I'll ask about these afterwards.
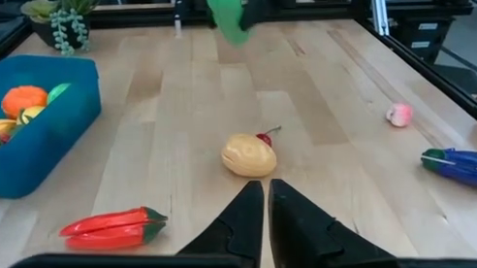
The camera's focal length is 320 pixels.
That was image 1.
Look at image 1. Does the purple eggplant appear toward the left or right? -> right
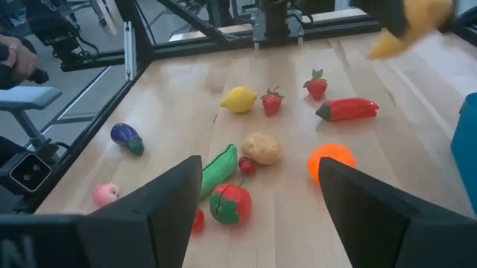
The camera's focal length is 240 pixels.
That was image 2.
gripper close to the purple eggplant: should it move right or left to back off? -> right
